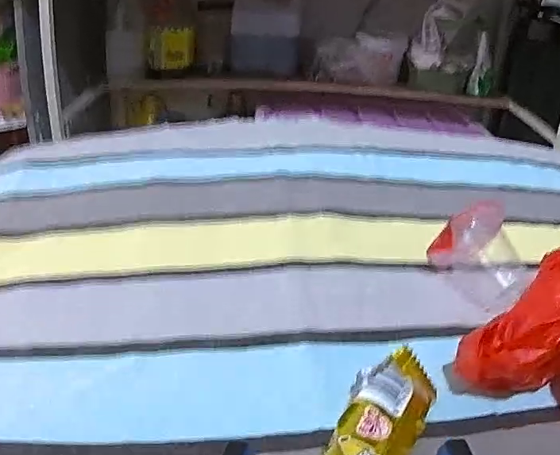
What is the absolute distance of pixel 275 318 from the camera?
8.33 inches

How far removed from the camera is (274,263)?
248 mm

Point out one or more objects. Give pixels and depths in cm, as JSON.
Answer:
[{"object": "striped cloth", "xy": [73, 401], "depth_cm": 16.9}]

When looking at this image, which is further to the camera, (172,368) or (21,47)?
(21,47)

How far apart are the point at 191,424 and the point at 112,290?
9.1cm

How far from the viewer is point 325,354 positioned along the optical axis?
193 millimetres

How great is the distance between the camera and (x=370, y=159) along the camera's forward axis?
14.58 inches

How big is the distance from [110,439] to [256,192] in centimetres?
19.0

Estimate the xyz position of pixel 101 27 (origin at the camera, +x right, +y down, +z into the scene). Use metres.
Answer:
(-0.432, -0.493, 1.052)

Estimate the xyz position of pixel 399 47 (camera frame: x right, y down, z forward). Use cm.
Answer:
(26.7, -43.8, 108.5)

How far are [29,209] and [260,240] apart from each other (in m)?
0.163

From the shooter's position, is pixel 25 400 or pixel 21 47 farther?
pixel 21 47

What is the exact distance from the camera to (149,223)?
279 mm

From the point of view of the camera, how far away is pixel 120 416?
0.164m

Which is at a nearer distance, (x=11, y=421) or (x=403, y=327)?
(x=11, y=421)

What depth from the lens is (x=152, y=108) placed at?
46.51 inches

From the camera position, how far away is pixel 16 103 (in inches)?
31.71

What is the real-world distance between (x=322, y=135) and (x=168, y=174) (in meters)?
0.134
